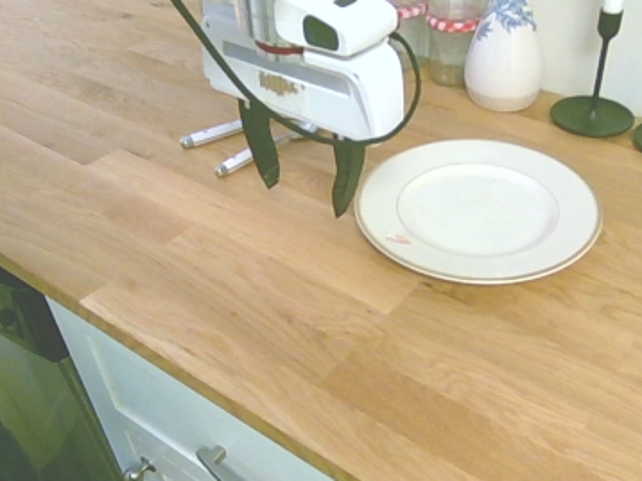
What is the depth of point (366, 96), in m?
0.534
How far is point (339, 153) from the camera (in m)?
0.602
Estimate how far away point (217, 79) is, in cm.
63.4
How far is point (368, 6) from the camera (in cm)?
53.4
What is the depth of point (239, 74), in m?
0.614
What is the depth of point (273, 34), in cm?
53.3
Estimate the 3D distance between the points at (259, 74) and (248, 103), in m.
0.046
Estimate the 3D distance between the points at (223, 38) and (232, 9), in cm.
2.5
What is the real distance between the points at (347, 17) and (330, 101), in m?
0.074
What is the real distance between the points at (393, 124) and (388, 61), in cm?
5.0
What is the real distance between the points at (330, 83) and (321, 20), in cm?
6.0
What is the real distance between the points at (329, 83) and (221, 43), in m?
0.119
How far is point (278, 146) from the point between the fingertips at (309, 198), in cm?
5.8
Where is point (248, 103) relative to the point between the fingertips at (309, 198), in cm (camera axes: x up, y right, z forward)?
8.4, -5.0, -3.8
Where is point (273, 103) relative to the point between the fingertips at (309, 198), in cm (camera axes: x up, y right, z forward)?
7.7, -2.2, -6.9
